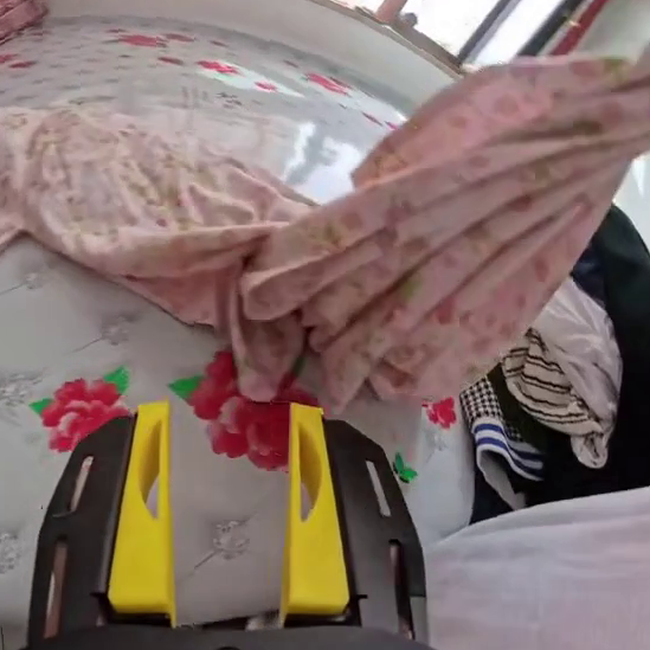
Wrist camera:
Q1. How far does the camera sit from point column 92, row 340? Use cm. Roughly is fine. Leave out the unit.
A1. 27

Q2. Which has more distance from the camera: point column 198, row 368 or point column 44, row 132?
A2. point column 44, row 132

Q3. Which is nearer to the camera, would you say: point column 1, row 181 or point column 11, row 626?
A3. point column 11, row 626

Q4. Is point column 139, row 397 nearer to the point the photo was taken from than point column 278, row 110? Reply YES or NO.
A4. YES.

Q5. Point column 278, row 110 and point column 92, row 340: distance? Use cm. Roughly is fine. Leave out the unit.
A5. 86

